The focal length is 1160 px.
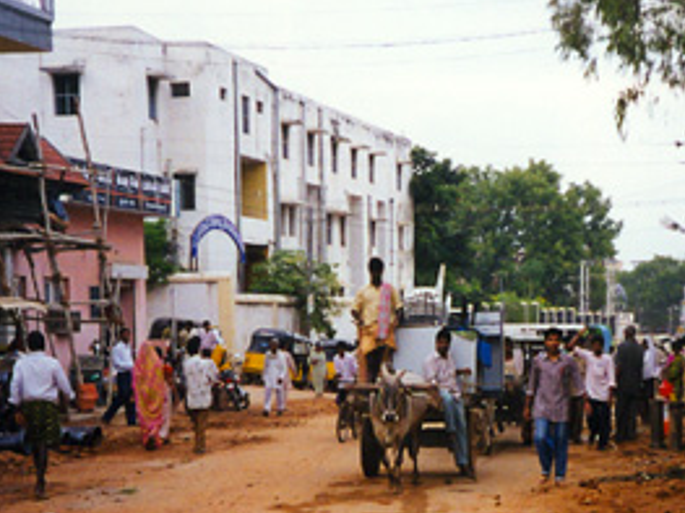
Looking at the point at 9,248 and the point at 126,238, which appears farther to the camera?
the point at 126,238

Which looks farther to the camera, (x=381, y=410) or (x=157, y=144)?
(x=157, y=144)

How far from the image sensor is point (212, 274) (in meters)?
42.6

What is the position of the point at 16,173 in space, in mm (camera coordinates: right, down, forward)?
(-7112, -1791, 26413)

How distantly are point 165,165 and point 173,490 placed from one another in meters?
32.5

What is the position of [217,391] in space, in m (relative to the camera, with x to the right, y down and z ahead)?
(-3.07, 3.37, 28.86)

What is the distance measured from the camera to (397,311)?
54.1 feet

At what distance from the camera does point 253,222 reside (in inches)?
1929

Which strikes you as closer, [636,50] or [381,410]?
[381,410]

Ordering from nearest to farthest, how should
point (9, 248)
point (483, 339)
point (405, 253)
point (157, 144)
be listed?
point (483, 339) < point (9, 248) < point (157, 144) < point (405, 253)

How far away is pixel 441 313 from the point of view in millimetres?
19472

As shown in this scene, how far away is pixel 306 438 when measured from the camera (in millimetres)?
21234

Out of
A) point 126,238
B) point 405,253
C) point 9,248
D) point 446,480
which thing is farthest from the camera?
point 405,253

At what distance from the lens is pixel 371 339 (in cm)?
1553

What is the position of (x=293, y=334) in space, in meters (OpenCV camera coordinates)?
(-1.79, 2.89, 42.67)

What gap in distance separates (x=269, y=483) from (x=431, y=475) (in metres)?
2.35

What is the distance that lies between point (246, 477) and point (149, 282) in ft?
81.9

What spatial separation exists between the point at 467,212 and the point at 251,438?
5022 cm

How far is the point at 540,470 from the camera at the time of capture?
52.6 ft

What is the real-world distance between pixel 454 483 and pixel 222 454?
523 cm

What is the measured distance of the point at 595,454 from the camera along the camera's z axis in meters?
18.3

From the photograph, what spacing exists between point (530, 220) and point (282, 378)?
151ft

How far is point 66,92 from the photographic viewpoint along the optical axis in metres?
43.1
